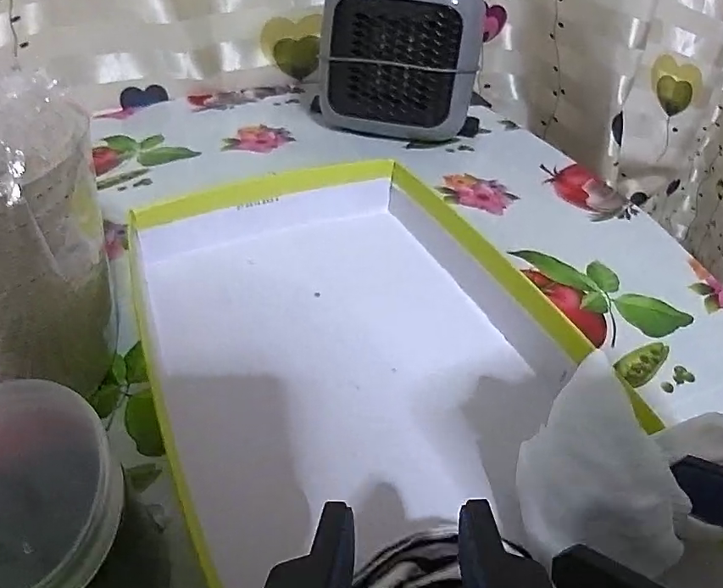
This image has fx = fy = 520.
<question>Pixel (622, 406) or pixel (74, 139): which one is nearer the camera?</question>
<answer>pixel (622, 406)</answer>
<question>How much distance separates the camera from pixel (166, 398)?</question>
<answer>approx. 0.198 m</answer>
<question>What depth would a depth sensor at the camera report for pixel (51, 547)?</question>
<answer>approx. 0.094 m</answer>
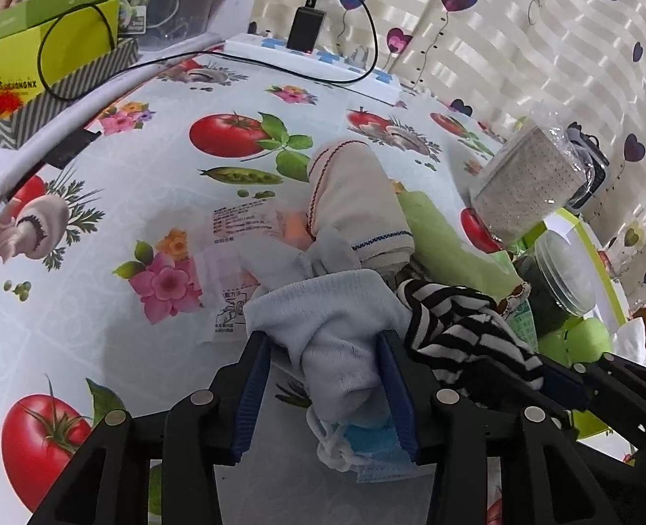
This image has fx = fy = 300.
<question>Pixel (419, 64) or pixel (281, 188): which one is nearer the camera?</question>
<answer>pixel (281, 188)</answer>
<question>How much distance separates the camera from pixel (253, 398)?</question>
<answer>approx. 0.082 m</answer>
<question>What depth would a depth sensor at the camera report for pixel (249, 63)?</question>
<answer>approx. 0.338 m</answer>
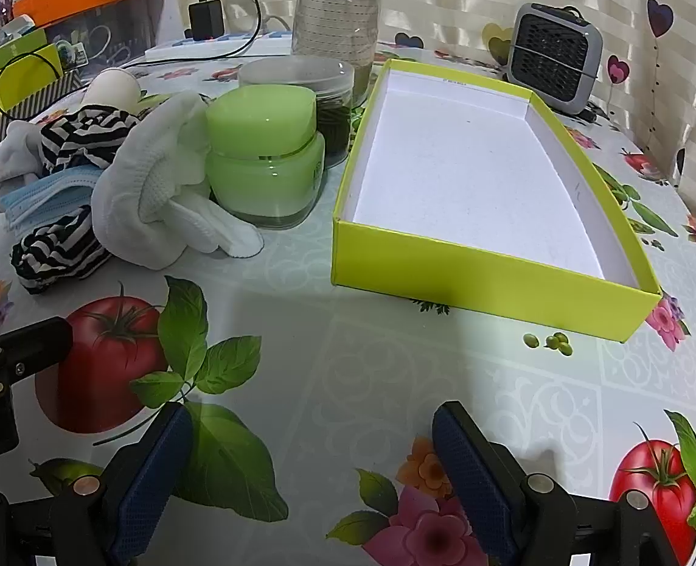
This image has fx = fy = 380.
<question>Pixel (236, 446) or pixel (132, 333): which one is nearer the camera?</question>
<answer>pixel (236, 446)</answer>
<question>How much distance separates the camera from pixel (446, 193)?</question>
<answer>approx. 0.214 m</answer>
<question>What depth would a depth sensor at the camera report for pixel (452, 364)?</question>
<answer>approx. 0.138 m</answer>
